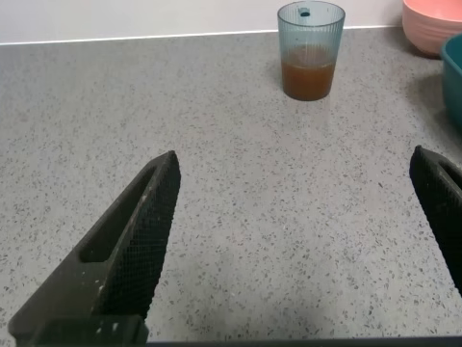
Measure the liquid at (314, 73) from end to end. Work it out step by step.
True span ~ 6.9 cm
Endpoints: (282, 73), (333, 73)
Span in the image = 333 - 282 = 51 px
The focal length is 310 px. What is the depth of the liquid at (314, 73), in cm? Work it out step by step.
Distance from the camera = focal length * true span / span in the image = 310 * 6.9 / 51 = 41.9 cm
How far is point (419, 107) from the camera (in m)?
0.424
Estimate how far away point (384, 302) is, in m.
0.246
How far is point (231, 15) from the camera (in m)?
0.589
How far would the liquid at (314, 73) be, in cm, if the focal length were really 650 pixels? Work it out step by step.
Distance from the camera = focal length * true span / span in the image = 650 * 6.9 / 51 = 87.9 cm
